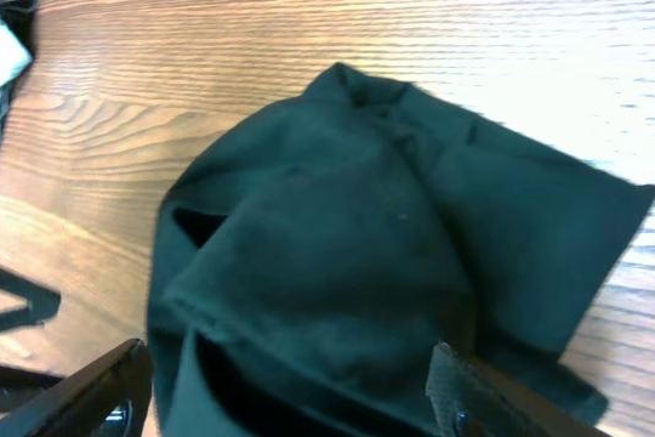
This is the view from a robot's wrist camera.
Input: Give the lateral move that would center the gripper on the cloth near (368,266).
Output: right by 0.028 metres
Input: How far ahead, along the approach direction, is the cloth near (368,266) from the gripper fingers?
Output: approx. 0.051 metres
